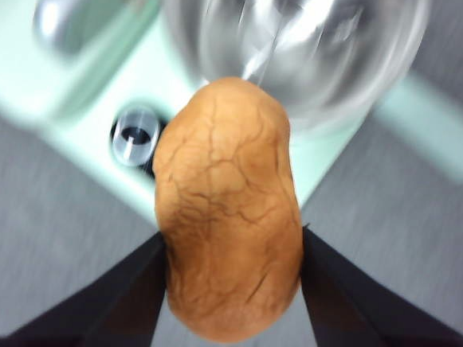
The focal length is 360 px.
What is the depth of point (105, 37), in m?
0.256
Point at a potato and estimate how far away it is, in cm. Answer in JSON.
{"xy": [230, 204], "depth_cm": 10.6}
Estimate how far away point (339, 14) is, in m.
0.256
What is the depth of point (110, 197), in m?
0.340
